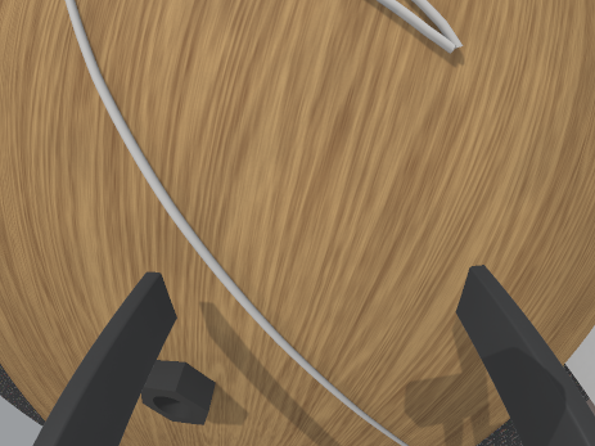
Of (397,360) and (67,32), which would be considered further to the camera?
(397,360)

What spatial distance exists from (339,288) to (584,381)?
2.04 metres

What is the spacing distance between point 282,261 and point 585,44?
169mm

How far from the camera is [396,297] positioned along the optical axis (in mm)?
114

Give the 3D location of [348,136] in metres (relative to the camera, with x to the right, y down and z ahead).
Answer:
(0.016, -0.027, 0.087)

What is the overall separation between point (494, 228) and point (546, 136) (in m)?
0.05

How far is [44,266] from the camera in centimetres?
11.5

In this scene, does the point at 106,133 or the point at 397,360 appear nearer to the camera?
the point at 106,133

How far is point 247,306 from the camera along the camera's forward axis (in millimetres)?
112

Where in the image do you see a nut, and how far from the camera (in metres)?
[181, 388], 0.122 metres

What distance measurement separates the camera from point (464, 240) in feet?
0.34

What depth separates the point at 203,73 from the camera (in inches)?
3.11

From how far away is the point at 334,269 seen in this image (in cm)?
10.8

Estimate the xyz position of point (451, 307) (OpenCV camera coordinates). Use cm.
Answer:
(7.2, 4.1, 11.8)

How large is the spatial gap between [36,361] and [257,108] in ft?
0.97

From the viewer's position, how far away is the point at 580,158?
0.08 metres

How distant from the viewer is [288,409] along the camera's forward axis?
15.5 cm
